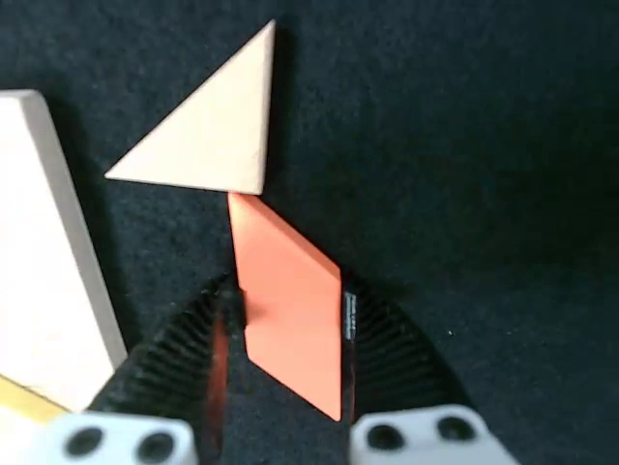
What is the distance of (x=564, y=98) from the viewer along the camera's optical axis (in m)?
0.090

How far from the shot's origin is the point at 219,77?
0.287 ft

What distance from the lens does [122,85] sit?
92 millimetres

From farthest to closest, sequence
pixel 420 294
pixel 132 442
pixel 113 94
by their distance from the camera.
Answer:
pixel 420 294
pixel 113 94
pixel 132 442

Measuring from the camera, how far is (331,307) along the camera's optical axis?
0.369ft

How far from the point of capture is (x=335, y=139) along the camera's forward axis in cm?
9.6

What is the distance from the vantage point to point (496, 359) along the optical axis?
123 mm

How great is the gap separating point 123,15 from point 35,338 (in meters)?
0.091

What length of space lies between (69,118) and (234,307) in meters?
0.058

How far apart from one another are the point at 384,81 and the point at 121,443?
8.2cm

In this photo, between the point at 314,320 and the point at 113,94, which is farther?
the point at 314,320

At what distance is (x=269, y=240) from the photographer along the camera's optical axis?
0.342ft

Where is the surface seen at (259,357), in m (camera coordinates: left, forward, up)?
(0.017, 0.128, -0.036)

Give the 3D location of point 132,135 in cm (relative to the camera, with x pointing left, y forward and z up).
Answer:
(4.1, 9.6, 2.1)

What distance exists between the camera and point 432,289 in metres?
0.113

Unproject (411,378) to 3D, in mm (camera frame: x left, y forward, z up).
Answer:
(-19, 89, -30)

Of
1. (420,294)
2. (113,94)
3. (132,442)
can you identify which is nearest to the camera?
(132,442)

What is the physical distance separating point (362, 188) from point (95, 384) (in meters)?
0.099

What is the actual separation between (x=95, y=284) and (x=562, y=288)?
12.1 cm

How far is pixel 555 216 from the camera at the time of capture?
102 mm

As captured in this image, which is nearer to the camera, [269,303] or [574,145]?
[574,145]

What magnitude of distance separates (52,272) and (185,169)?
0.047 meters
